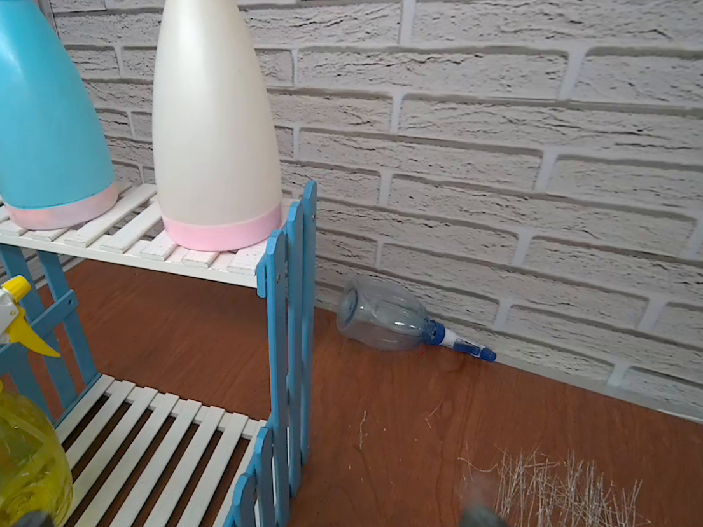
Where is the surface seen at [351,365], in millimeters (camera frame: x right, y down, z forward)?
(-6, 134, 605)

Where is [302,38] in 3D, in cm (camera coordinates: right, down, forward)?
(-6.8, -26.6, 56.2)

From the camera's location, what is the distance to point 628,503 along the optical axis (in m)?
0.485

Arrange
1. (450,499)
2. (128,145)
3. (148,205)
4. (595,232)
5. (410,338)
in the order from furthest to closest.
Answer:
(128,145) > (410,338) > (595,232) > (450,499) > (148,205)

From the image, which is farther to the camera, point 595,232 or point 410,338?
point 410,338

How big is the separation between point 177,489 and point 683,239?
581 mm

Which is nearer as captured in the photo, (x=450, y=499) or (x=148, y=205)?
(x=148, y=205)

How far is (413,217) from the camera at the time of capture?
0.620 metres

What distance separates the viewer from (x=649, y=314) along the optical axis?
57.8 cm

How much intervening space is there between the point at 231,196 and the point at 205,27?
0.289 ft

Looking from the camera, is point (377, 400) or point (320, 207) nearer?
point (377, 400)

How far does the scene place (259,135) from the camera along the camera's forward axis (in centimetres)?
26.5

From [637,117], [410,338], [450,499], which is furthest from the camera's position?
[410,338]

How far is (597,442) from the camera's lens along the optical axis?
1.787 feet

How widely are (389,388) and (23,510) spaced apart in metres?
0.424

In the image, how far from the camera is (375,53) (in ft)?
1.786

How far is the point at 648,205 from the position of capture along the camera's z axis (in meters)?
0.531

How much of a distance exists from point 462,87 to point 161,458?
51.4cm

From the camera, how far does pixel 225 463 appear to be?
435mm

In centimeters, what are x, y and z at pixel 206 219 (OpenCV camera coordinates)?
(-9.5, -2.7, 26.6)

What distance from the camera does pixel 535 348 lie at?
2.112ft

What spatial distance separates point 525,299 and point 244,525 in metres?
0.468

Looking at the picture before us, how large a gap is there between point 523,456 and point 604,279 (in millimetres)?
217
